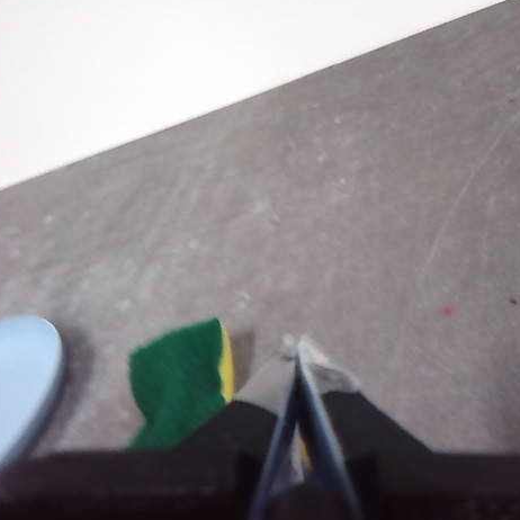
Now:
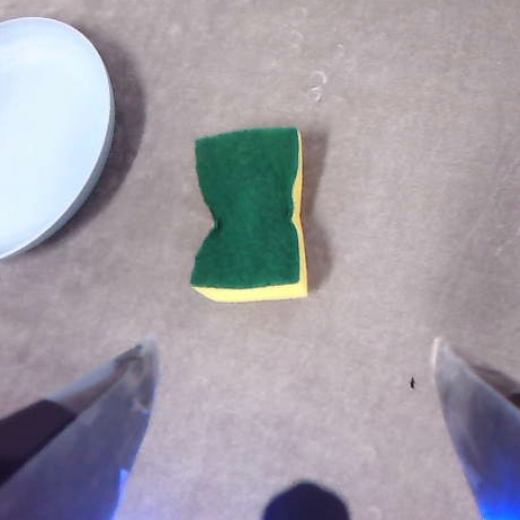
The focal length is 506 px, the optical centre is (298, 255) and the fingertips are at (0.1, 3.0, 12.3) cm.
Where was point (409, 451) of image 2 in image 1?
out of view
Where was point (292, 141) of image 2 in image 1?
[216, 328]
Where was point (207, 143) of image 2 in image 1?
[140, 353]
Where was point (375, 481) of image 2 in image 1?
out of view
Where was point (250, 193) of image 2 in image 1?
[178, 377]
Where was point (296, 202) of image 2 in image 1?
[226, 381]
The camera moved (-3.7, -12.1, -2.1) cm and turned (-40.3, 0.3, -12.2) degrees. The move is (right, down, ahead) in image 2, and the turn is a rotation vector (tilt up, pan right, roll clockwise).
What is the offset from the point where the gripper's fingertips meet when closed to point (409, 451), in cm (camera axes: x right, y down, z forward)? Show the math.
Match in image 1: out of view, so can't triangulate
Depth ≈ 27.4 cm
Right of the camera = (x − centre x) × depth / focal length = (409 − 298) × 27.4 / 506 = 6.0 cm
Down from the camera = (y − centre y) × depth / focal length = (451 − 255) × 27.4 / 506 = 10.6 cm
From the fingertips = (right, down, depth) − fingertips = (6.0, 10.6, 27.4) − (0.1, 3.0, 12.3) = (5.9, 7.6, 15.1) cm
Between the fingers? no
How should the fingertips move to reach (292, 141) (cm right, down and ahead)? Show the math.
Match in image 1: (216, 328)
Lens distortion: small
Without the rotation = (216, 328) rotated by (40.3, -0.3, 12.2) degrees = (226, -85)
Disparity in y = -85 − 141 = -226 px
Pixels from centre = -85 − 255 = -340 px
Depth = (focal length × move down − pixels from centre × move ahead) / disparity = (506 × (-12.1) − (-340) × (-2.1)) / (-226) = (-6122.6 − 714) / (-226) = -6836.6 / (-226) = 30.3 cm
Right of the camera = (x − centre x) × depth / focal length = (292 − 298) × 30.3 / 506 = -0.4 cm
Down from the camera = (y − centre y) × depth / focal length = (141 − 255) × 30.3 / 506 = -6.8 cm
From the fingertips = (right, down, depth) − fingertips = (-0.4, -6.8, 30.3) − (0.1, 3.0, 12.3) = (-0.5, -9.8, 18.0) cm
Between the fingers? no
